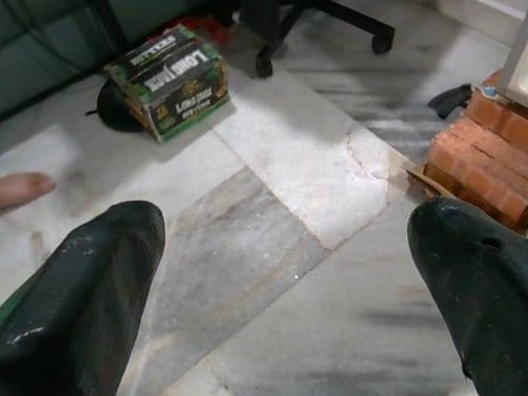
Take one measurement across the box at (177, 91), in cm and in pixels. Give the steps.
Physical span ~ 23.3 cm
Endpoints: (146, 41), (196, 122)
Apparent span = sqrt((196 - 146)**2 + (122 - 41)**2) = 95 px
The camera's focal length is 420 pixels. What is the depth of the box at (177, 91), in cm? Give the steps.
Distance = focal length * physical span / apparent span = 420 * 23.3 / 95 = 103.0 cm
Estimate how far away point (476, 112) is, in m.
0.793
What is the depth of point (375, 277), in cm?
80.8
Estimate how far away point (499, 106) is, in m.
0.751
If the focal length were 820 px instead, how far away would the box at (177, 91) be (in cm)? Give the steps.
Distance = focal length * physical span / apparent span = 820 * 23.3 / 95 = 201.1 cm
